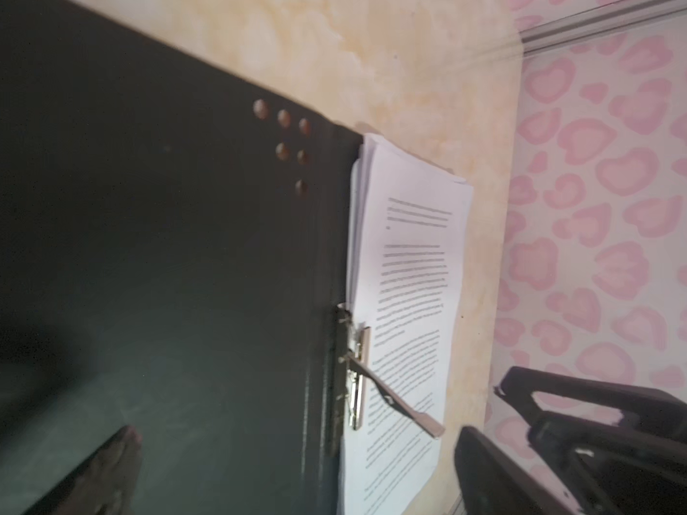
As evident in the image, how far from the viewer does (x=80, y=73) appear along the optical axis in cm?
9.0

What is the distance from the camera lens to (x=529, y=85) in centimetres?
67.5

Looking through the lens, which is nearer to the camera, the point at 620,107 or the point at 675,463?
the point at 675,463

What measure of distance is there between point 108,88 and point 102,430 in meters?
0.107

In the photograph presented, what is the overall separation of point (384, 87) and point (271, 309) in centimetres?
17.7

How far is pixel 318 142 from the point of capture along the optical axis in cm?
18.5

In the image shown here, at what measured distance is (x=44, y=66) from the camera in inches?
3.24

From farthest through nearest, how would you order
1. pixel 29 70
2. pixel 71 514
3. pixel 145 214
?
pixel 145 214
pixel 29 70
pixel 71 514

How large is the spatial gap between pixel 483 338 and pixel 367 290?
0.429 metres

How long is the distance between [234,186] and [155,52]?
53mm

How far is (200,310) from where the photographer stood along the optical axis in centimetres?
12.9

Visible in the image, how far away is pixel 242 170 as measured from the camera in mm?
142

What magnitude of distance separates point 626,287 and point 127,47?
74.1cm

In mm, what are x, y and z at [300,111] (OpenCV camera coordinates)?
(-24, -72, 171)

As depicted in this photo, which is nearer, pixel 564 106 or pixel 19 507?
pixel 19 507

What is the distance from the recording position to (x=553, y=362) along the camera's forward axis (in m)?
0.659

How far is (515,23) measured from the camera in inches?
23.83

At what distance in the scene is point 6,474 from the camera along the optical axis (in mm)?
80

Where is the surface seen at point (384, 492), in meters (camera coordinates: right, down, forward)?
(0.035, 0.198, 0.301)

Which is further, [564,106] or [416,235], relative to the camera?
[564,106]

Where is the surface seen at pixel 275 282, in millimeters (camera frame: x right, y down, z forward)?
(-36, 12, 164)

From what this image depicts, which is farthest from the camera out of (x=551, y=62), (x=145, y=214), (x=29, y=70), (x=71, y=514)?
(x=551, y=62)

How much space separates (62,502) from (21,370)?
45mm
